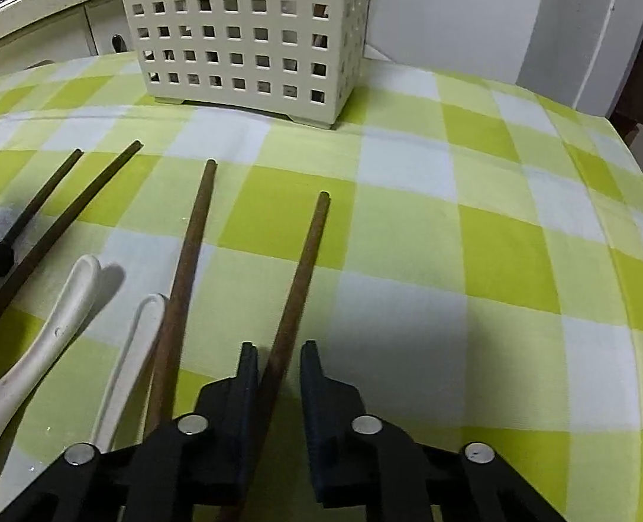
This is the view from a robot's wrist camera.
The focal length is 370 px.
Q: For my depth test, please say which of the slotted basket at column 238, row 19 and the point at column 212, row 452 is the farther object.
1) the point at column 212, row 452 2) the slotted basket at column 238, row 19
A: 2
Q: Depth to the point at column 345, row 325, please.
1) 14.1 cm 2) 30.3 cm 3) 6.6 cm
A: 1
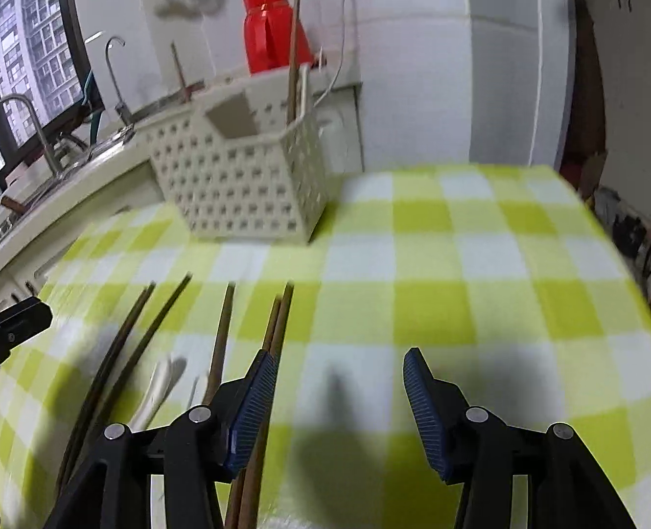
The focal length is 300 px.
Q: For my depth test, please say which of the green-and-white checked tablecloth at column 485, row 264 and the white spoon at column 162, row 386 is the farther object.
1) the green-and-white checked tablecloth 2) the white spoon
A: 1
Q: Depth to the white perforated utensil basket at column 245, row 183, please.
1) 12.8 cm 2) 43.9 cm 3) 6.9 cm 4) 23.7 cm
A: 4
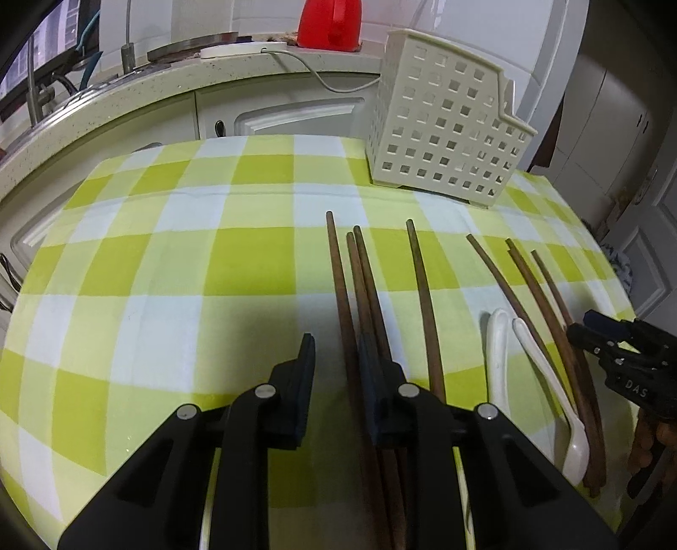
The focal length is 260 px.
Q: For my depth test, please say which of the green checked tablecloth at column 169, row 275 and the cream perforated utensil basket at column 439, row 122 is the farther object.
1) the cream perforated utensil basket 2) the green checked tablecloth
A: 1
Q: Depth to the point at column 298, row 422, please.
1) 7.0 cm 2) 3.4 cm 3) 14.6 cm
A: 1
